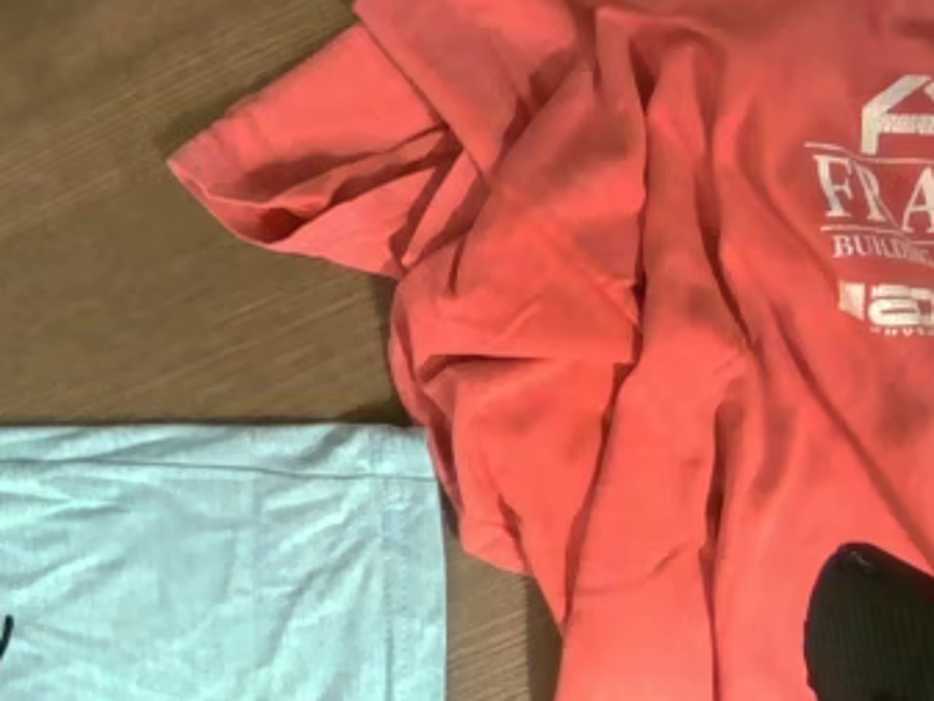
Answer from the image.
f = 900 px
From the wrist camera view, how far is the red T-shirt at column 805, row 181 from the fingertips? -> Roughly 260 millimeters.
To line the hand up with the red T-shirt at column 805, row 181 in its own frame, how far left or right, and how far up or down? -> Right 139 millimeters, down 32 millimeters.
